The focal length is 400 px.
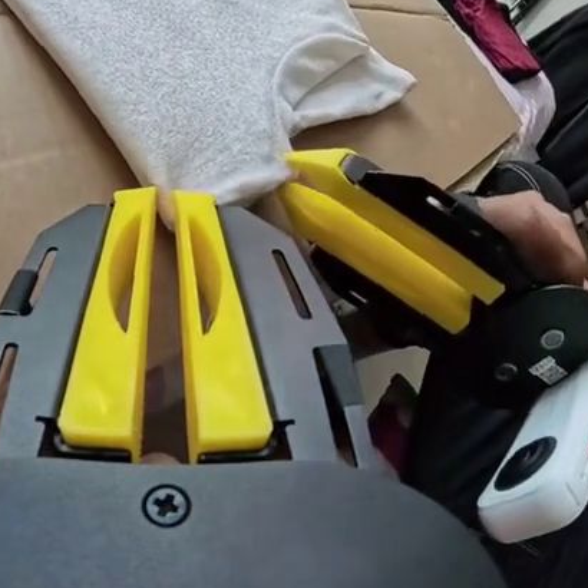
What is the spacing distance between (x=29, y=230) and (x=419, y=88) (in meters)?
0.689

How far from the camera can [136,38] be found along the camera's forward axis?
1.013 feet

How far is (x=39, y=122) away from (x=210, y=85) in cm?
15.9

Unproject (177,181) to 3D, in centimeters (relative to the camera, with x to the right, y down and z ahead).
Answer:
(-8.4, -8.2, 28.1)

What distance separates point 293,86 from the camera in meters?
0.422

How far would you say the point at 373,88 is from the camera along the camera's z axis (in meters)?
0.547

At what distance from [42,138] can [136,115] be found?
3.30 inches

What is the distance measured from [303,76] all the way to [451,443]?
63.9 cm

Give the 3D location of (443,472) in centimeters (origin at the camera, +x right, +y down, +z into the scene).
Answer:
(27.3, 31.1, 68.3)

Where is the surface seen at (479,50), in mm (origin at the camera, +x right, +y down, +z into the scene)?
(655, -708, 1122)

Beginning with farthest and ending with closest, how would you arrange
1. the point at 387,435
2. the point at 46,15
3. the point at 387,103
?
the point at 387,435 → the point at 387,103 → the point at 46,15

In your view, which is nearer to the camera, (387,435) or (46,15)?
(46,15)

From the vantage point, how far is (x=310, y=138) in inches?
17.88

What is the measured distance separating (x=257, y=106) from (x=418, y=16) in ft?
2.651

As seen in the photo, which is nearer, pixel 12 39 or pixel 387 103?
pixel 12 39

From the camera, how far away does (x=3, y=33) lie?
0.256 meters

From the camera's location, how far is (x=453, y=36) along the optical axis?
965 mm

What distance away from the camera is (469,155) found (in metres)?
0.698

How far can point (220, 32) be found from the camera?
0.374 meters

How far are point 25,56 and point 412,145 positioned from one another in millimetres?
531

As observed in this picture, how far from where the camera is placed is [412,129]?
601mm

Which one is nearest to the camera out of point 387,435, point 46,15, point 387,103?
point 46,15
